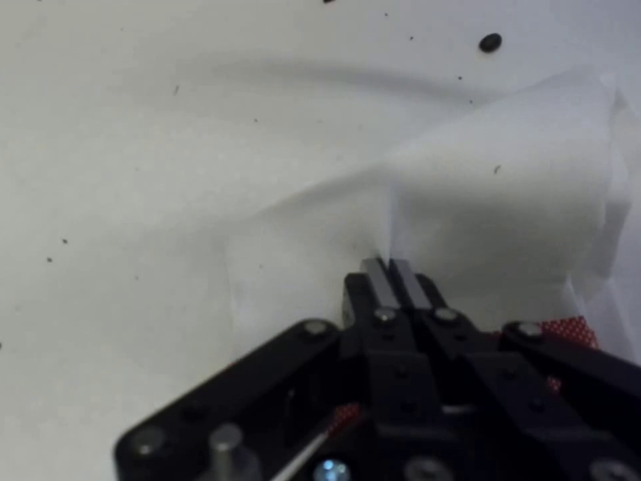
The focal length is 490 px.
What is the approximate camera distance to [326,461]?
8.5 cm

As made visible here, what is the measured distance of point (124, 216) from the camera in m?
0.224

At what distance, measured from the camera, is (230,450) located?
0.085m

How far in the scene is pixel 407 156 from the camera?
6.73 inches

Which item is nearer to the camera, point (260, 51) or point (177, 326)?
point (177, 326)

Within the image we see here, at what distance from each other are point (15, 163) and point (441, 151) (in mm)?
201

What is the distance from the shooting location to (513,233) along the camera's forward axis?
171 mm

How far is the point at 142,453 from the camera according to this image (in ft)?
0.265

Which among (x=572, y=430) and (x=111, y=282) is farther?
(x=111, y=282)

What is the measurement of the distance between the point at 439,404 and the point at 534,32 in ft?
0.706

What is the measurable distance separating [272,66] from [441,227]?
0.127 metres

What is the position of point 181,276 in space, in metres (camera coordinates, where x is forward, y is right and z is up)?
(0.216, -0.062, -0.016)

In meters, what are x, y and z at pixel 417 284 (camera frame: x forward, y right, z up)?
(0.152, 0.030, -0.014)

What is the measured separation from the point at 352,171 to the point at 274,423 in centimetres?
14.4

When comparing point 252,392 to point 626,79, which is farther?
point 626,79

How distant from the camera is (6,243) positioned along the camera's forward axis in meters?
0.223

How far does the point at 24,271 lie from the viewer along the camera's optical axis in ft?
0.720

